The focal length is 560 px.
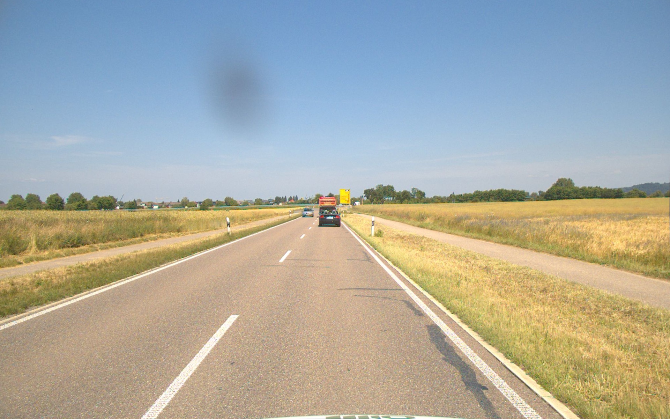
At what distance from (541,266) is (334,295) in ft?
26.8

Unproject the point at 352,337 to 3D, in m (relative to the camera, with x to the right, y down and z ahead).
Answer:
(0.15, 1.50, 6.76)

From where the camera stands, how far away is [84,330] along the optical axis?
698 cm

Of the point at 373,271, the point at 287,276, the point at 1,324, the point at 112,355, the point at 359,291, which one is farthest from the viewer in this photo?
the point at 373,271

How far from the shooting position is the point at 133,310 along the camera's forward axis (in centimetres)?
833

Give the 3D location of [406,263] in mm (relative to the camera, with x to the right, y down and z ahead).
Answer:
(1742, 1433, 14812)

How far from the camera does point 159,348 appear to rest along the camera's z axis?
5.99 m

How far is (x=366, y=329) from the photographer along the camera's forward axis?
23.1 ft

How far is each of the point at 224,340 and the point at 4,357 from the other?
7.29 feet

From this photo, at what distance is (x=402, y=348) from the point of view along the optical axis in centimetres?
622

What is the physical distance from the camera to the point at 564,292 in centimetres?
1077

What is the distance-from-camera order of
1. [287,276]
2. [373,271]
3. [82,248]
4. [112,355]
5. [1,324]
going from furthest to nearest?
1. [82,248]
2. [373,271]
3. [287,276]
4. [1,324]
5. [112,355]

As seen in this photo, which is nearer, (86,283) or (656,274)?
(86,283)

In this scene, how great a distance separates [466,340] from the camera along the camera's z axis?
6.69 meters

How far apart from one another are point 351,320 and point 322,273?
17.8 ft

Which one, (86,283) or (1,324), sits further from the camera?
(86,283)

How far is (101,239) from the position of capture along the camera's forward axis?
90.8 feet

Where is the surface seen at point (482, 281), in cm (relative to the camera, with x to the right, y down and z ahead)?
(297, 150, 1178)

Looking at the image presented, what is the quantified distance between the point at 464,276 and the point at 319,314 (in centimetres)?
530

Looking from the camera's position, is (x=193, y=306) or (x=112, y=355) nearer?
(x=112, y=355)

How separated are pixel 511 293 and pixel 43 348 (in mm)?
7380

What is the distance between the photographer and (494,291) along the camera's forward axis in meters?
10.3

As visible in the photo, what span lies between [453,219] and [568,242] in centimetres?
2220
